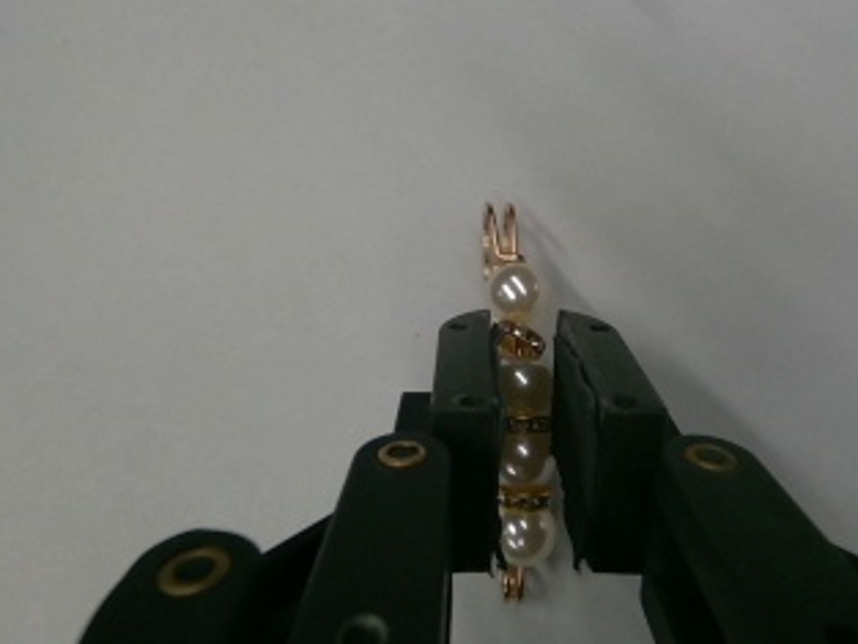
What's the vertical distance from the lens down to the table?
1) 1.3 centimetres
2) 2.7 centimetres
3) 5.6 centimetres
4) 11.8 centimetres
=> 4
